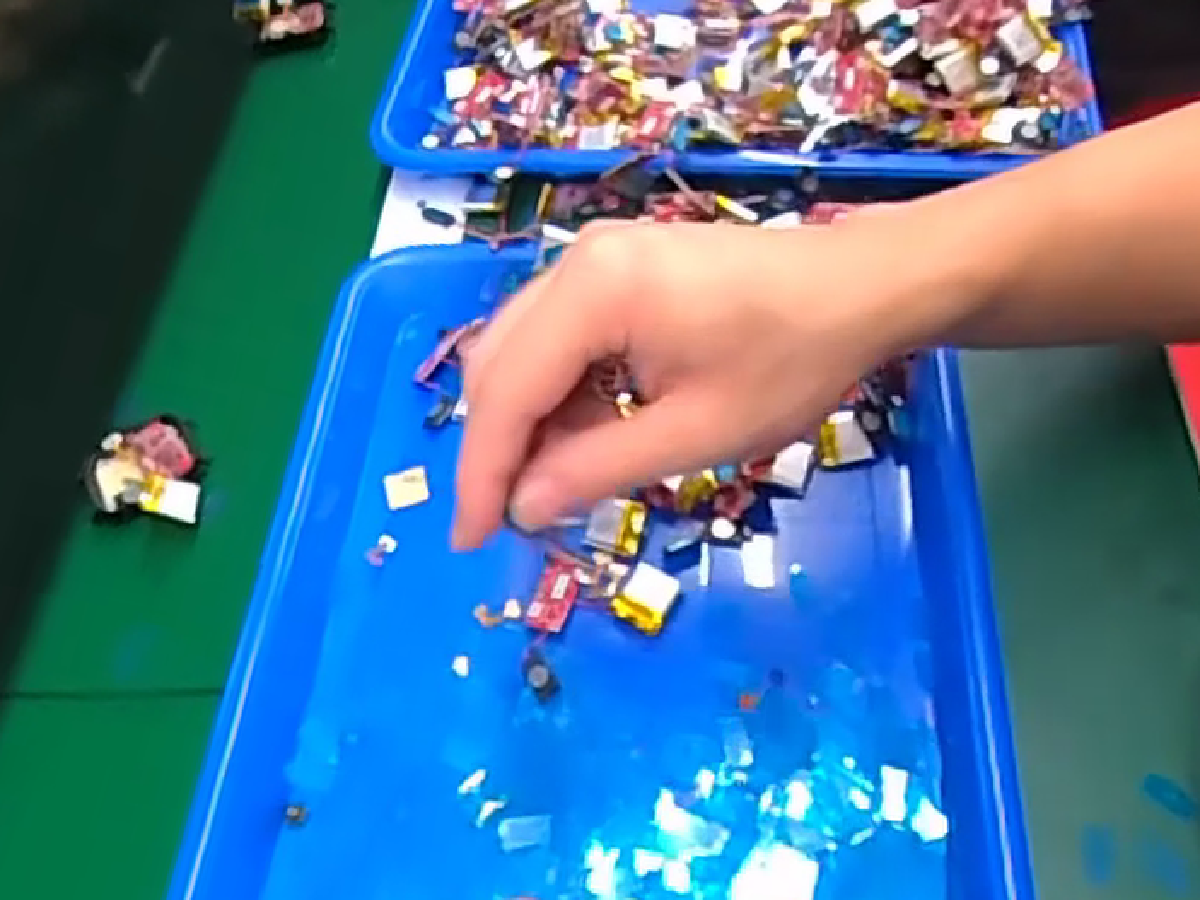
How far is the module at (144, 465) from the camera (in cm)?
48.5
